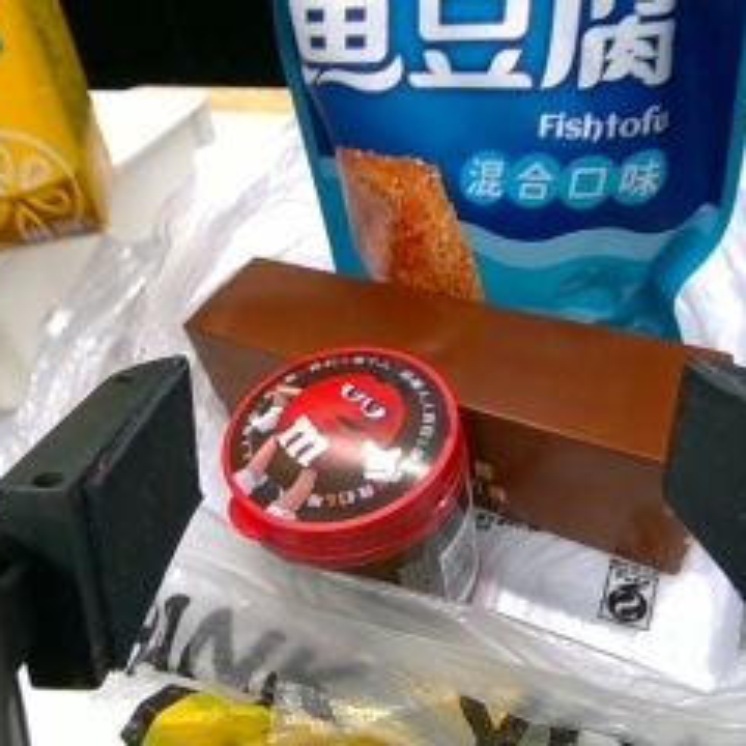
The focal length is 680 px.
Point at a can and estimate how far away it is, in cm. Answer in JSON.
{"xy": [343, 442], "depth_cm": 17.5}
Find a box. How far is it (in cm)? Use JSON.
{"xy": [567, 386], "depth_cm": 20.2}
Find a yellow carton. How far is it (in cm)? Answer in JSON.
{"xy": [23, 194], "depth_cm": 18.8}
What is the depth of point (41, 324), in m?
0.309
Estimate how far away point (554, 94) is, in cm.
18.8
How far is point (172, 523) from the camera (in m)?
0.088
